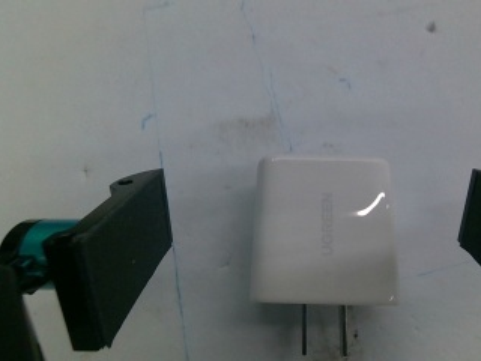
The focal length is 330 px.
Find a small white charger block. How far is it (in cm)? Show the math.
Location: (323, 254)
Edge pixels: (323, 302), (327, 158)
Apparent span = √((327 - 323)² + (302 - 158)²) = 144 px
True span ≈ 4.7 cm
Distance = focal length × true span / apparent span = 330 × 4.7 / 144 = 10.8 cm
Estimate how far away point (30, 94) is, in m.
0.154
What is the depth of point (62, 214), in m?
0.134
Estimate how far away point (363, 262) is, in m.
0.101
